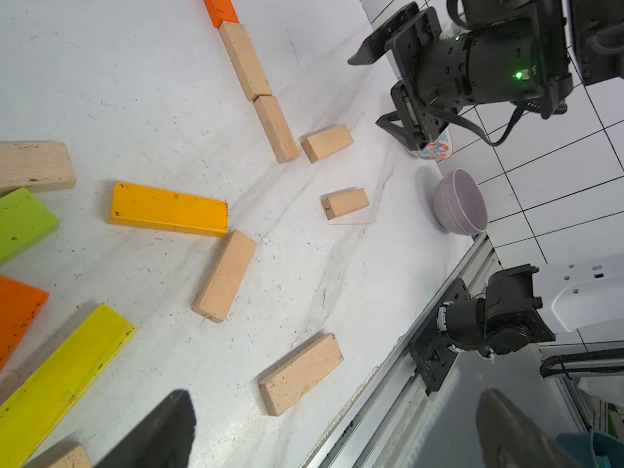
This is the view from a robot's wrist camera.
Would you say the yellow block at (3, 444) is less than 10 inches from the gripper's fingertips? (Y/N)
Y

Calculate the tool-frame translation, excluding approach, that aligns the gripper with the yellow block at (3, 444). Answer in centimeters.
17.2 centimeters left; 8.9 centimeters down

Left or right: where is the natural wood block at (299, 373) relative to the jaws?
left

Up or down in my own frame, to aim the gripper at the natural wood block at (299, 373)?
down

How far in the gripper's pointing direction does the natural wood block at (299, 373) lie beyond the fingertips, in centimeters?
14.6 centimeters

